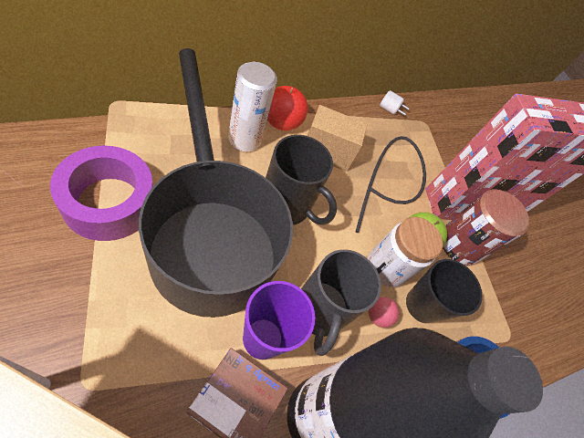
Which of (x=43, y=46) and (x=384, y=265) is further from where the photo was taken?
(x=43, y=46)

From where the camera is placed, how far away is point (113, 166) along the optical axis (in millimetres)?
512

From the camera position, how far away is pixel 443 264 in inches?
20.01

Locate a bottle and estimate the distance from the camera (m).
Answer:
[414,391], 0.224 m

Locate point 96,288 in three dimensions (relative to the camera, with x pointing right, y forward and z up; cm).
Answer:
(-23.2, 46.1, -8.3)

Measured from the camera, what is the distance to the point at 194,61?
51.5 centimetres

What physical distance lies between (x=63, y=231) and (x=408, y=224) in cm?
43.2

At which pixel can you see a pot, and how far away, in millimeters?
(212, 224), 534 millimeters

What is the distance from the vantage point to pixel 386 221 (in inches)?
24.09

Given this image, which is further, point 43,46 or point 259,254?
point 43,46

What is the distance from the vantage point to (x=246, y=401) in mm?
413

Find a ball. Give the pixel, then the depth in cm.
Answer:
(384,312), 49.2 cm

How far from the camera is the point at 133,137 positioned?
1.896ft

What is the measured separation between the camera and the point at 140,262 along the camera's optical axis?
1.602ft

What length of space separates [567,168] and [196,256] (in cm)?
51.9

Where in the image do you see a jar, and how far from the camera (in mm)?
(406, 251), 475 mm

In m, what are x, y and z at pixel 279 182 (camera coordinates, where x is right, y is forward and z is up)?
(-0.016, 0.491, 0.046)

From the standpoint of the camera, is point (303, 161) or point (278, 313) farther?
point (303, 161)

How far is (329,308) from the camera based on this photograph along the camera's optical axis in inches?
16.39

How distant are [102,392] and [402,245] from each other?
374 millimetres

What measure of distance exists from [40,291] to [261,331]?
0.259 meters
